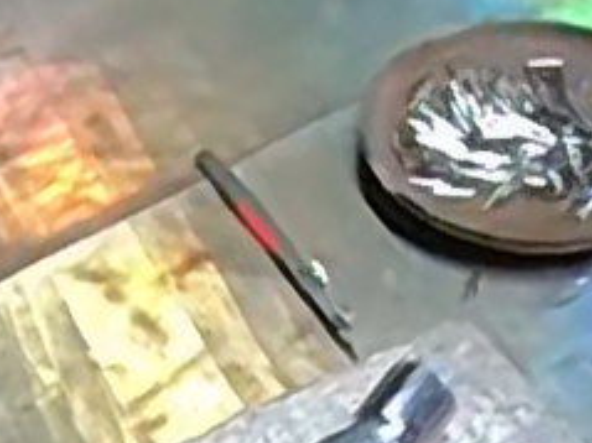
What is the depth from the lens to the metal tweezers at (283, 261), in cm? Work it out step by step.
Opposite edges: (199, 151), (356, 346)
Physical size parallel to the image plane ≈ 8.3 cm
Size in pixels = sqrt((356 - 199)^2 + (346 - 151)^2) = 250 px
Focal length ≈ 1500 px
Distance = focal length * physical size / size in pixels = 1500 * 8.3 / 250 = 49.8 cm
